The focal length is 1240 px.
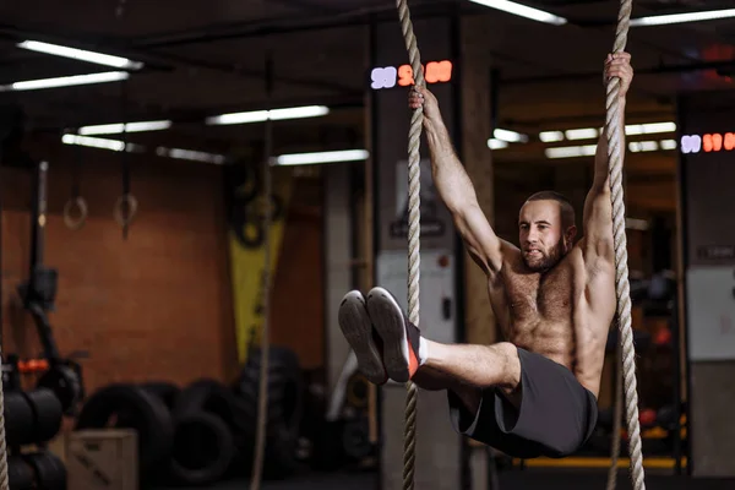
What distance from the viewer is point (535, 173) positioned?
14.3 m

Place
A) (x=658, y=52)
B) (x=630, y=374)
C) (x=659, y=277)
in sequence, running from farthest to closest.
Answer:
1. (x=659, y=277)
2. (x=658, y=52)
3. (x=630, y=374)

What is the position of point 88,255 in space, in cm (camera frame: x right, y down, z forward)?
(-297, 11, 1323)

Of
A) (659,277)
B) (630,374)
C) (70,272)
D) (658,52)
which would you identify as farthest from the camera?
(70,272)

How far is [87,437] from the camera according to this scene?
9.97 meters

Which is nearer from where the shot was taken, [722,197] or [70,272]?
[722,197]

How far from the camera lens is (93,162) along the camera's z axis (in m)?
13.3

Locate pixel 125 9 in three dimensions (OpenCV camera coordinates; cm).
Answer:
(-149, -146, 766)

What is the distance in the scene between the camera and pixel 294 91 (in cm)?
1070

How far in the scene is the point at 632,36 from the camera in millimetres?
8328

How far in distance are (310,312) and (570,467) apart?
199 inches

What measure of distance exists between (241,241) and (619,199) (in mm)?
11508

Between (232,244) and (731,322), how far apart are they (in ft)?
22.8

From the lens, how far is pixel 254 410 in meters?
11.6

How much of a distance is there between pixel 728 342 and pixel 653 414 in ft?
11.6

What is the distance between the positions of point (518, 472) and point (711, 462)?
2349 mm

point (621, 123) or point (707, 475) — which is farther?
point (707, 475)

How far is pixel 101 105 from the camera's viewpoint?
1108cm

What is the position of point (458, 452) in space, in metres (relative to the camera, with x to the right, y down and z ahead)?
(0.56, 1.26, 7.56)

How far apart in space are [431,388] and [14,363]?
18.9 ft

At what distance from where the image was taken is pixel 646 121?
11.7m

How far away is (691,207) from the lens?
974 centimetres
